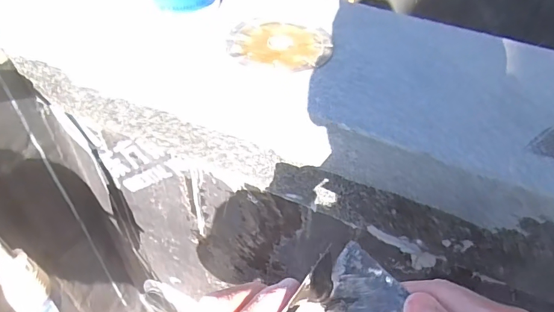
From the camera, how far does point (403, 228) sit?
0.43 meters

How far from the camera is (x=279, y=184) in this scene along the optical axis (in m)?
0.47

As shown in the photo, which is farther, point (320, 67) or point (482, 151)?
point (320, 67)

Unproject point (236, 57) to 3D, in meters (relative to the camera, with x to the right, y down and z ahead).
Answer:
(-0.039, -0.095, 0.414)

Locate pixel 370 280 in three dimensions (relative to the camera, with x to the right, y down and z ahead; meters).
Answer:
(0.054, 0.072, 0.249)

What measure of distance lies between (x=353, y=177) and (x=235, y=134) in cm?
12.8

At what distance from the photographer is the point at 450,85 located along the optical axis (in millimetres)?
398

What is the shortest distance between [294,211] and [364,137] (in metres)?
0.20

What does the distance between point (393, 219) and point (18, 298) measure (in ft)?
1.49

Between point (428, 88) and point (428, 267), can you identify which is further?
point (428, 267)

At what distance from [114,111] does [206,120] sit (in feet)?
0.44

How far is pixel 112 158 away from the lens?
64.3 cm

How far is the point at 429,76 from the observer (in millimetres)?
407

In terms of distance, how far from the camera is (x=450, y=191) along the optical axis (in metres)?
0.36

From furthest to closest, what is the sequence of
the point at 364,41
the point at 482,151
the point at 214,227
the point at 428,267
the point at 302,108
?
the point at 214,227 → the point at 428,267 → the point at 364,41 → the point at 302,108 → the point at 482,151

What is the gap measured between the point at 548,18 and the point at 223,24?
1538mm

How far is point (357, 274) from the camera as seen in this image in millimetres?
251

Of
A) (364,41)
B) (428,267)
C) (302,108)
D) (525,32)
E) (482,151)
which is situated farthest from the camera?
(525,32)

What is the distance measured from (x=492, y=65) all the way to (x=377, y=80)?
0.12 m

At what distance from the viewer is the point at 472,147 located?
1.136 ft

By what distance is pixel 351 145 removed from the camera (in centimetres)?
37.4

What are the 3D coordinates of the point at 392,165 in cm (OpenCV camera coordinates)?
(9.9, 0.8, 37.0)
